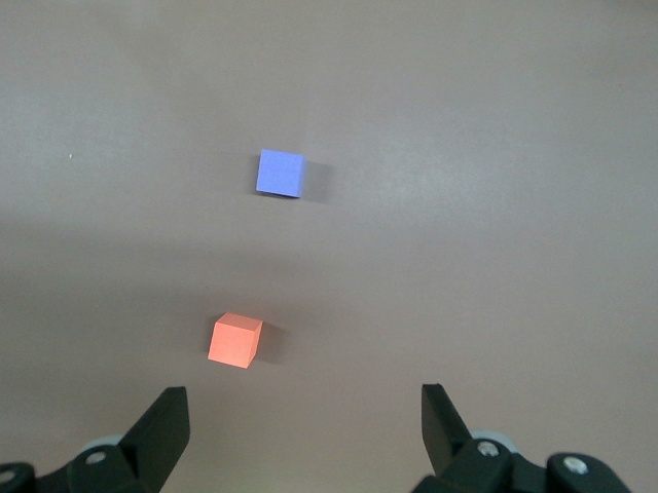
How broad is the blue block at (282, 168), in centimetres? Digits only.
6.3

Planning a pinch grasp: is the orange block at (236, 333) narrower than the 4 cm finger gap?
no

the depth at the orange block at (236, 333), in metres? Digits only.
0.599

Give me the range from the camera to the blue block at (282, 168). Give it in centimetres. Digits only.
56.8

